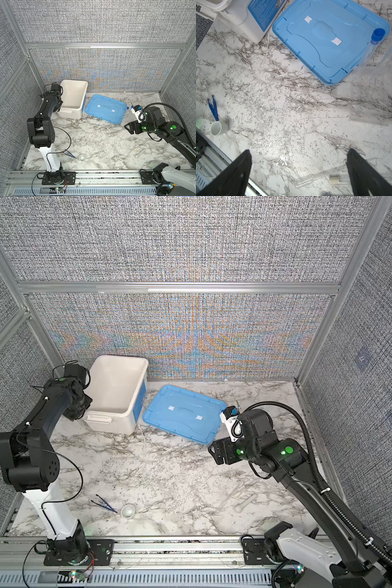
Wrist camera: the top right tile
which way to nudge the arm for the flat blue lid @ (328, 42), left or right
It's right for the flat blue lid @ (328, 42).
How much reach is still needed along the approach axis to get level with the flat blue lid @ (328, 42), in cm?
Still 32.4 cm.
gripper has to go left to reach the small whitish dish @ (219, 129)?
yes
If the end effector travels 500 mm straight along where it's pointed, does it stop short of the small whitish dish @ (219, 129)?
no
